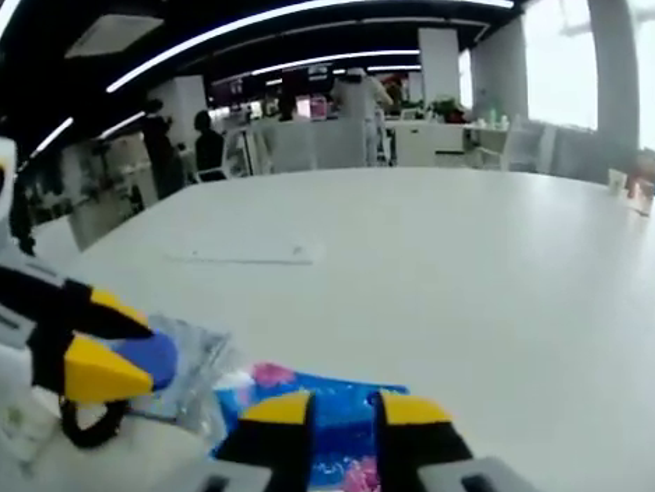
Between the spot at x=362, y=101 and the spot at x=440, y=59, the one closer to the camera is the spot at x=362, y=101.
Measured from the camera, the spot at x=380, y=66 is 15.7 ft away.
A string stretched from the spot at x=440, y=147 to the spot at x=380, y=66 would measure 6.6 ft.
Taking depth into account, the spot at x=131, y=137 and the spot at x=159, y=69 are 4.7 ft apart.
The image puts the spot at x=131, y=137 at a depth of 14.2 ft.
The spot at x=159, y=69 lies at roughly 13.8 ft from the camera.
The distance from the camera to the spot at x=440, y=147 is 14.6 ft.
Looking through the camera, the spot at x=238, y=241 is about 1.7 ft away.
